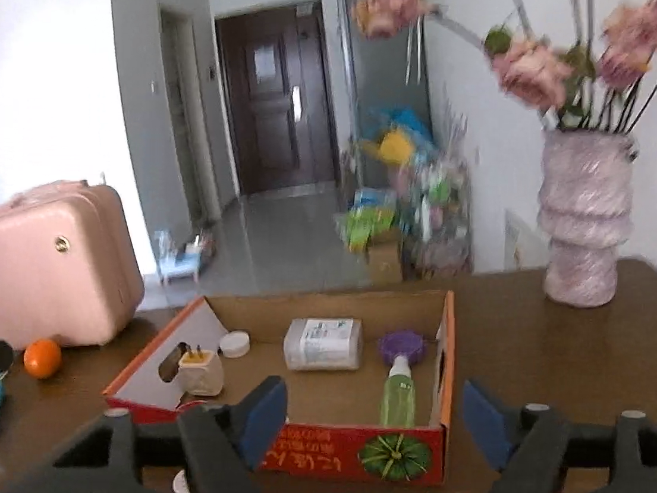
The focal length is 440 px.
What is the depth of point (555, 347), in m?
0.502
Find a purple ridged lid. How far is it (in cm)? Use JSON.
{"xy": [402, 346], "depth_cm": 50.1}
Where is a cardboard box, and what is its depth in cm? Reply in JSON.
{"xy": [448, 364], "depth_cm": 38.2}
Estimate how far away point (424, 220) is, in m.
2.202
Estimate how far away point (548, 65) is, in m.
0.341
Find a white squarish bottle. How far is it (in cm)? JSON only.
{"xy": [321, 343], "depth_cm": 48.8}
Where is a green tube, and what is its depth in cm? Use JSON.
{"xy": [398, 396], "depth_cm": 42.2}
